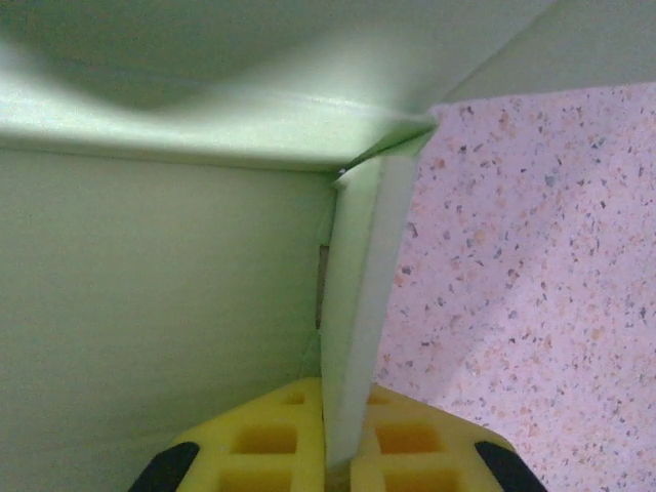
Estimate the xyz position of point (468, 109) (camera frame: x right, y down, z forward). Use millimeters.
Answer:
(38, -38, 109)

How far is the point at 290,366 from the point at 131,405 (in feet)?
0.112

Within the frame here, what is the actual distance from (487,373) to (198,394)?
8.4 cm

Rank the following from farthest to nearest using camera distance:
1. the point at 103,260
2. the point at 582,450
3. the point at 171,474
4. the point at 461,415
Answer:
the point at 582,450 → the point at 461,415 → the point at 103,260 → the point at 171,474

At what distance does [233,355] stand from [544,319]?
9.9 cm

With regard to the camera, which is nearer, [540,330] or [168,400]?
[168,400]

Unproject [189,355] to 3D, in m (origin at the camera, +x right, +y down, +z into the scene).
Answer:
(-0.030, 0.022, 0.085)

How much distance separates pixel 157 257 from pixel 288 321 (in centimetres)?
3.2

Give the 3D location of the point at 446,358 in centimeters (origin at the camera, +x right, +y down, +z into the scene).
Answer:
(3.3, 3.1, 11.4)

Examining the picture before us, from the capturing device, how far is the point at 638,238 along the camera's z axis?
5.71 inches

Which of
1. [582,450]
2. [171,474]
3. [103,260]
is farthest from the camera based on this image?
[582,450]

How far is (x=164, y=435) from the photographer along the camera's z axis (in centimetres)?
8.4

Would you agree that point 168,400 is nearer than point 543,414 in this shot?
Yes

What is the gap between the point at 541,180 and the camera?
0.402 ft

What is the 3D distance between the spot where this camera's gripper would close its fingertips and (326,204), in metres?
0.045

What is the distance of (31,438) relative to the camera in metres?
0.075

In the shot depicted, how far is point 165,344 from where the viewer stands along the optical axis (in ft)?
0.271

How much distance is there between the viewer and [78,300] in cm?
7.5

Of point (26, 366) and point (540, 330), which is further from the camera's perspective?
point (540, 330)

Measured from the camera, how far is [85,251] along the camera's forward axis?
2.96 inches

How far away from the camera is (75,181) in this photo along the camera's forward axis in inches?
2.89

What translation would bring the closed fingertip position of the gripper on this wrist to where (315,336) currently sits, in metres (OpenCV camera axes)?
(-0.005, -0.014, 0.003)

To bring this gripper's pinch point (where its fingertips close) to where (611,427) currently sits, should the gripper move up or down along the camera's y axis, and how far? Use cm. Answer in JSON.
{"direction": "down", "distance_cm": 3.2}

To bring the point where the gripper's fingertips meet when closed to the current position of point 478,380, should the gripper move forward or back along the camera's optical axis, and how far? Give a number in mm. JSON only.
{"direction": "forward", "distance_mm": 27}

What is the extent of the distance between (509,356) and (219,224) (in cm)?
9.6

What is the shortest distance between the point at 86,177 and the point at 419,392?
9.5 cm

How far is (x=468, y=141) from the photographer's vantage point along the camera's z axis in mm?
110
